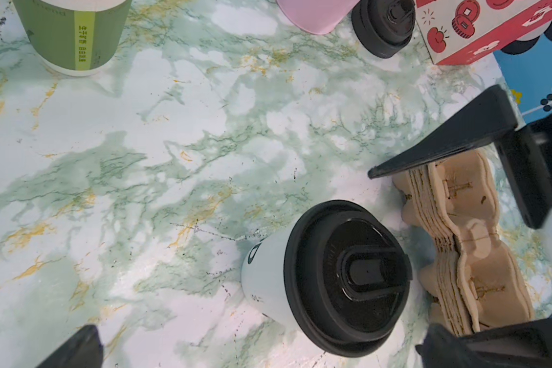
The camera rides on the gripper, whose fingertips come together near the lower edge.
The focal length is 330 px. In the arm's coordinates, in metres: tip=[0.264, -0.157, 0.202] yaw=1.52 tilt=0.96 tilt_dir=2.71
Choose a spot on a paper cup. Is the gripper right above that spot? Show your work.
Paper cup: at (72, 23)
Where the gripper would land: (141, 317)
Offset right in the image ≈ -0.079 m
Offset up in the image ≈ 0.166 m
Image right, in the arm's axes = (cos(yaw), sin(yaw)) = (cos(1.52), sin(1.52)) = (0.051, 0.999)
Image up, in the arm's axes = (-sin(yaw), cos(yaw)) = (-0.999, 0.051)
Move = offset right × image right + offset up × image up = -0.079 × (0.051, 0.999) + 0.166 × (-0.999, 0.051) = (-0.170, -0.070) m
Target = tip + move = (0.264, -0.157) + (-0.170, -0.070) = (0.094, -0.227) m
Distance to move = √((-0.170)² + (-0.070)²) = 0.184 m
Lined up (within 0.02 m)? 0.184 ≥ 0.02, so no
